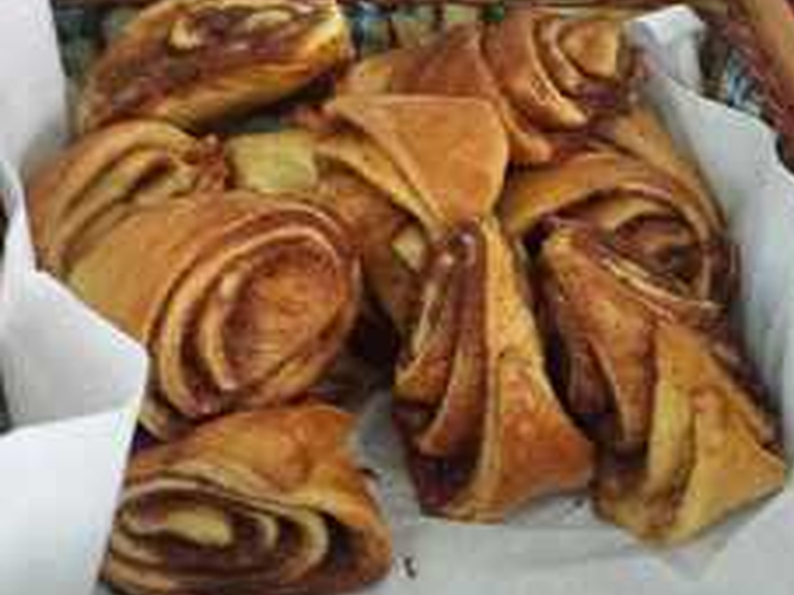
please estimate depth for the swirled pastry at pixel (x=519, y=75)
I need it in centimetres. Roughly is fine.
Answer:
75
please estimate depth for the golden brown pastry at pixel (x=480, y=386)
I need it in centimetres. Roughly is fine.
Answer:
71
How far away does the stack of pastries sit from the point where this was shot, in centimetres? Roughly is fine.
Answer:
74
